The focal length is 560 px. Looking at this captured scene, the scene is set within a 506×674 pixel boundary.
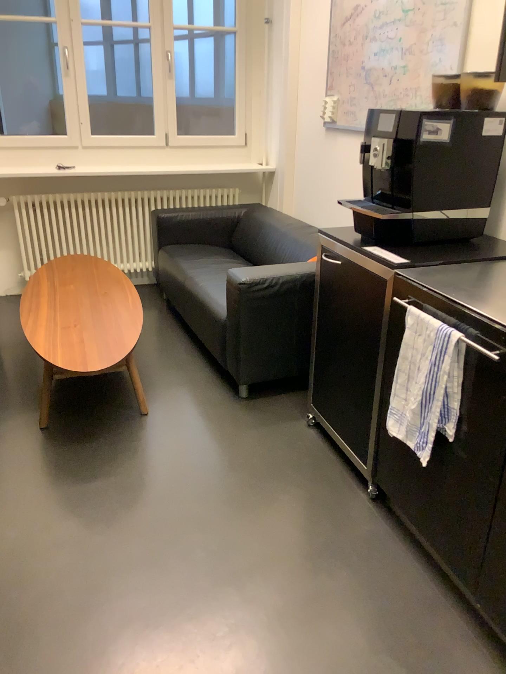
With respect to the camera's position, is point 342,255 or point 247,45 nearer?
point 342,255

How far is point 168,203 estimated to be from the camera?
166 inches

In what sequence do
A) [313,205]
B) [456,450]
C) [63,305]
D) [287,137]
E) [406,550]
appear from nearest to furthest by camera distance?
[456,450] < [406,550] < [63,305] < [313,205] < [287,137]

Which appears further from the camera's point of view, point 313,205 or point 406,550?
point 313,205

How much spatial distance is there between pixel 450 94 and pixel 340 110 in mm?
1214

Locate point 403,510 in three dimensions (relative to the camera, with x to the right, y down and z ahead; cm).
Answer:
(51, 61, 188)

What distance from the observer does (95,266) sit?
3447 mm

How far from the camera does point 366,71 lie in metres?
2.83

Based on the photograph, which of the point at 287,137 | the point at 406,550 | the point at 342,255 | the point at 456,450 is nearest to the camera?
the point at 456,450

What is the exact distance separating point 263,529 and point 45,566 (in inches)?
28.2

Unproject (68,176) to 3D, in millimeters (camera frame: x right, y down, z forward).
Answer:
(-1262, -1055, 3824)

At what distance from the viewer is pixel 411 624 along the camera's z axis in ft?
5.20

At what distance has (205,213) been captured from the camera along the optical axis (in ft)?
13.1

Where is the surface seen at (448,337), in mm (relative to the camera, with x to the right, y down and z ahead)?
(523, 20, 1482)

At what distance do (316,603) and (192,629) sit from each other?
37 cm

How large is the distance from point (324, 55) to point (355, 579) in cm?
283

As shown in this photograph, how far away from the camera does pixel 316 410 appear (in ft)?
8.11

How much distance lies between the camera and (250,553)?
1.82 metres

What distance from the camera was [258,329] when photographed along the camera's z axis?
2.58 m

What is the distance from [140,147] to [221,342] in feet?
6.99

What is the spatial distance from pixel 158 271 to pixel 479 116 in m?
2.52

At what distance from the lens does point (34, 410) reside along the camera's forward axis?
2.62 meters

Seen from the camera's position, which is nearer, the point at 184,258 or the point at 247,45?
the point at 184,258
